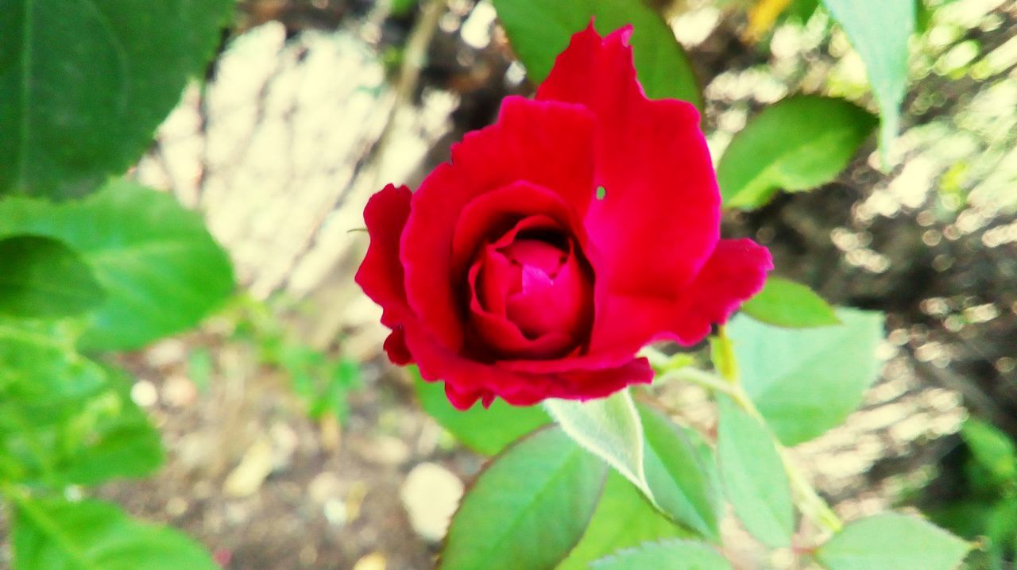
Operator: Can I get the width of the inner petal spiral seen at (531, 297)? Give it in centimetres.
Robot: Approx. 2.2 cm.
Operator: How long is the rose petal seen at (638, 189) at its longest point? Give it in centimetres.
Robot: Approx. 5.4 cm.
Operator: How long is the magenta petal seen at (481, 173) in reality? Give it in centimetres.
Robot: Approx. 4.4 cm.
